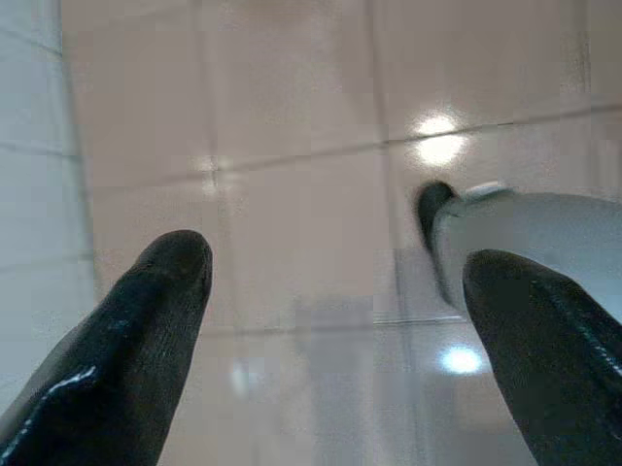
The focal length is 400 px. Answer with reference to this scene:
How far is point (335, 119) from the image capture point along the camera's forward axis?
0.653 metres

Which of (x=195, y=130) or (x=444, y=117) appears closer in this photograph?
(x=444, y=117)

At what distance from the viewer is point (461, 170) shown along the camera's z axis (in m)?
0.618

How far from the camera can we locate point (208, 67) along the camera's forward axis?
0.695 metres

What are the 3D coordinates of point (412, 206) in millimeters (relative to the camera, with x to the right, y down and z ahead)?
(159, -42, 639)

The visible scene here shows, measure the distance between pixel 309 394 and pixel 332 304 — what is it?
17.2cm

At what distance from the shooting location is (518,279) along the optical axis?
0.081m

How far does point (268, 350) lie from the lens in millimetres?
711

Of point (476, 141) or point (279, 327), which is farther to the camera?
point (279, 327)

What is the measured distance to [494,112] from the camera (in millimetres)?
603

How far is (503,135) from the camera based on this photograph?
1.976 ft

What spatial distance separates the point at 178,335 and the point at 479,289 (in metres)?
0.070

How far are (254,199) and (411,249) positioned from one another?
11.03 inches

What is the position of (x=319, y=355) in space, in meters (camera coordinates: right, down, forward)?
(0.010, 0.216, 0.692)

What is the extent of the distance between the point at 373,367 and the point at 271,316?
196mm

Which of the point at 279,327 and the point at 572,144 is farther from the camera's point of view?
the point at 279,327

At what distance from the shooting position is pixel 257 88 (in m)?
0.677

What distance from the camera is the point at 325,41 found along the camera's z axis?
25.50 inches

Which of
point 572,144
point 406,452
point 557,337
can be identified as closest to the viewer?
point 557,337

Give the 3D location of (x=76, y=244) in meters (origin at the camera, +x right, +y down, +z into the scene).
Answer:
(-0.465, 0.024, 0.775)

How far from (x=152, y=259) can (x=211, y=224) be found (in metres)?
0.649

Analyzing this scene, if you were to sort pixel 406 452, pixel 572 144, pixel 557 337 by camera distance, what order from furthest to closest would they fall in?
pixel 406 452 > pixel 572 144 > pixel 557 337

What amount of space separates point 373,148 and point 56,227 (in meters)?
0.597
